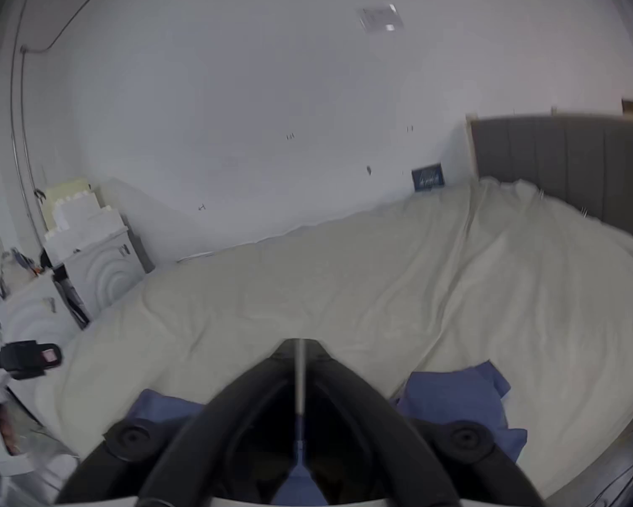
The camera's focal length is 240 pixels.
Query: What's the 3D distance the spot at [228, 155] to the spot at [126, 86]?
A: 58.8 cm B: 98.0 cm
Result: B
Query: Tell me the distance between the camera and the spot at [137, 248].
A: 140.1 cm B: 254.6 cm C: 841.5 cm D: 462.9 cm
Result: A
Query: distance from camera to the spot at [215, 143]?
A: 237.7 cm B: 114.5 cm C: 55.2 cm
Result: B
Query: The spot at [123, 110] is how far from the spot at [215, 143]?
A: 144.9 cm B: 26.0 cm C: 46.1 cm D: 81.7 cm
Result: D
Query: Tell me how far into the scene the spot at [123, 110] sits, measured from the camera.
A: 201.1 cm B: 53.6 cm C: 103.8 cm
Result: C
